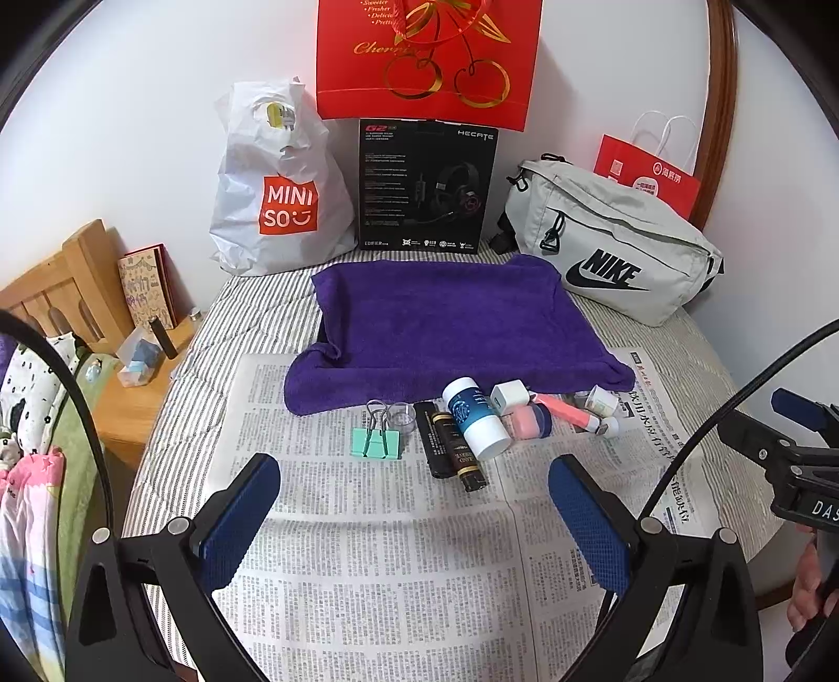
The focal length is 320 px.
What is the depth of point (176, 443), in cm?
26.6
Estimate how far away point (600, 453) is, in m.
0.287
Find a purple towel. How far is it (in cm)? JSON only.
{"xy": [403, 330], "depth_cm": 39.0}
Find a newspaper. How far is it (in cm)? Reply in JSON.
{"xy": [374, 572], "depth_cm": 20.4}
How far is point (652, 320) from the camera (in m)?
0.442
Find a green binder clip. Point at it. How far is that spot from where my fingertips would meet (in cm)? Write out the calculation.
Where the fingertips would meet: at (413, 447), depth ≈ 13.1 cm
Green binder clip: at (377, 444), depth ≈ 27.8 cm
Forward = object depth − fingertip depth = 27.8 − 13.1 = 14.7 cm
Right of the fingertips ≈ -3.3 cm
Down from the fingertips ≈ 3.6 cm
Distance = √(forward² + right² + down²) = √(14.7² + (-3.3)² + 3.6²) = 15.5 cm
